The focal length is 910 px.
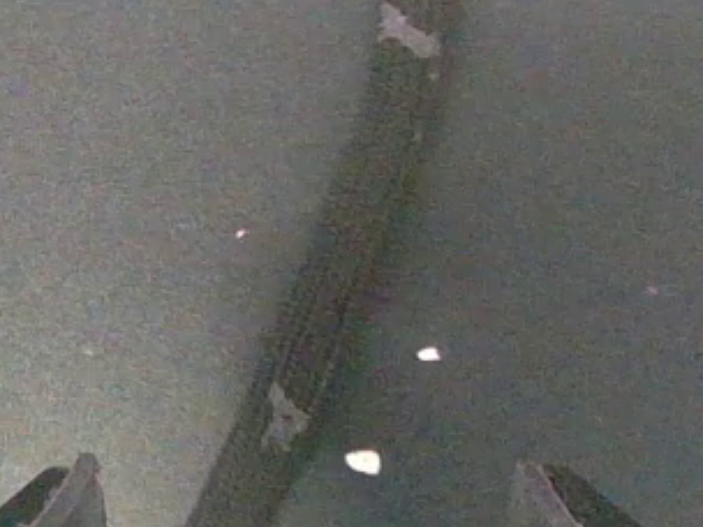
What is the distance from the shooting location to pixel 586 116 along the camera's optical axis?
0.433 ft

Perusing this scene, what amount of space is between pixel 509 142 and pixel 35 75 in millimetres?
72

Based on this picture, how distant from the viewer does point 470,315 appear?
132 mm

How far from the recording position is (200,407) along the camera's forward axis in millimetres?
132

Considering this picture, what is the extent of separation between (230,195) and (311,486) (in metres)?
0.04

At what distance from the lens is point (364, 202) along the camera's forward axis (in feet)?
0.43

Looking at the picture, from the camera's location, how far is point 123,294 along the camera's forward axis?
13.3 centimetres

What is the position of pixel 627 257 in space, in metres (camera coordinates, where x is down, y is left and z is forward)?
(-0.001, -0.039, 0.132)

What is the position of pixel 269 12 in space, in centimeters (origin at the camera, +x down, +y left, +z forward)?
(-3.8, 1.2, 13.3)

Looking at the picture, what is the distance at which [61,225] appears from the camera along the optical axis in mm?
133

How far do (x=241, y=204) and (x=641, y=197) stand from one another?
0.188ft

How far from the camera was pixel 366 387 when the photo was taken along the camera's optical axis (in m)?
0.13

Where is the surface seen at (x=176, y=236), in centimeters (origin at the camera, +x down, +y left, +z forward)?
(-0.4, 2.6, 13.3)

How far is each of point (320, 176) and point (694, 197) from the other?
53 millimetres

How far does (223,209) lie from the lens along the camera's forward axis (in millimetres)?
133

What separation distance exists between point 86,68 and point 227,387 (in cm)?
5.2

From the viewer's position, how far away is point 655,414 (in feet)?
0.43

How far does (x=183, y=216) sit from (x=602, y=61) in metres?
0.07
